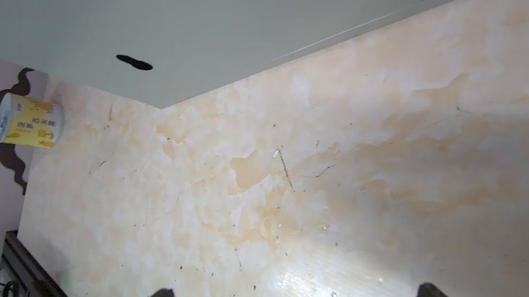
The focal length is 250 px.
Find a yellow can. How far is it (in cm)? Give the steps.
Position in the image: (30, 120)
Edge pixels: (27, 145), (32, 99)
Span in pixels = √((32 - 27)² + (145 - 99)²) = 46 px
Physical span ≈ 7.0 cm
Distance from the camera = focal length × physical span / span in pixels = 250 × 7.0 / 46 = 38.0 cm
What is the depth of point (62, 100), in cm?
43.8
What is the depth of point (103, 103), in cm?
35.7
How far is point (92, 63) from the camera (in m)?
0.185
